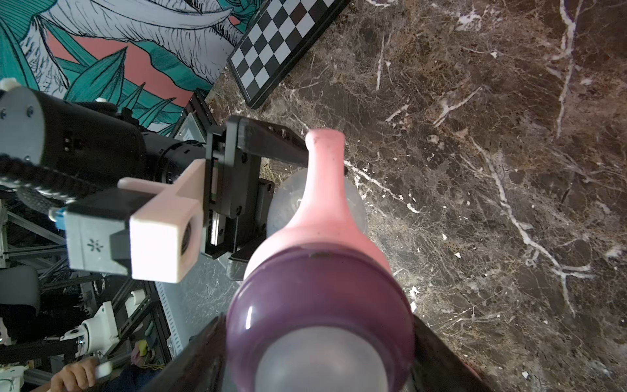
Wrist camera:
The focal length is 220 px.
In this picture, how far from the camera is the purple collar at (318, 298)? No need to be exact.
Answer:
6 centimeters
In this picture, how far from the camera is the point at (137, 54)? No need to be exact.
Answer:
50 centimeters
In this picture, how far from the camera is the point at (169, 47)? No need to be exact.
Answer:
52 centimeters
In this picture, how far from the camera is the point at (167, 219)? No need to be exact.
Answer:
10 centimeters
